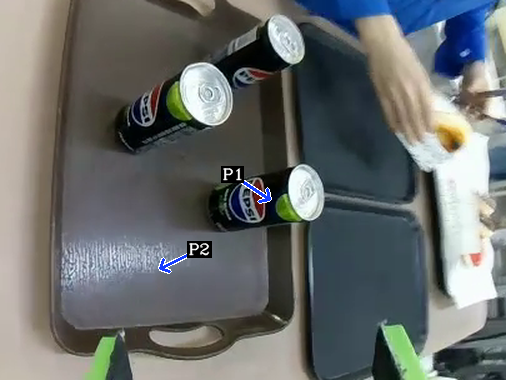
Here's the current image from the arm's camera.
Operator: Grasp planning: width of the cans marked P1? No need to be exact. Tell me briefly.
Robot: Around 5 centimetres across.
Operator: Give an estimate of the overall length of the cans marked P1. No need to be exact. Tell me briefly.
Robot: 12 centimetres or so.
